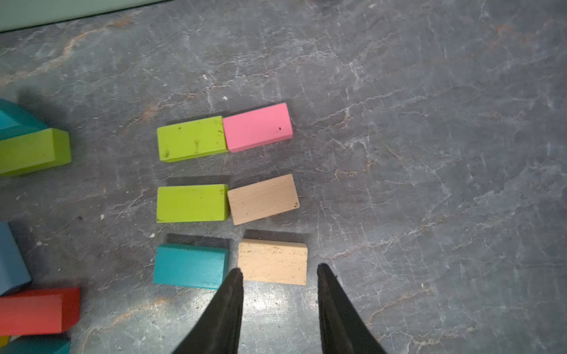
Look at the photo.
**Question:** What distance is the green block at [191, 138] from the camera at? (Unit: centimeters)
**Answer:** 18.0

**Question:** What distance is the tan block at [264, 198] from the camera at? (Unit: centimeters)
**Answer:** 17.5

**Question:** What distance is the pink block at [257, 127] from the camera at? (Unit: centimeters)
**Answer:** 18.0

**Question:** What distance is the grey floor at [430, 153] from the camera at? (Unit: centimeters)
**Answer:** 18.9

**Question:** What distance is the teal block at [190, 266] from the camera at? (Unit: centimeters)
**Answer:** 17.2

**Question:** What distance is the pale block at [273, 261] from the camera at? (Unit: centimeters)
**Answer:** 17.1

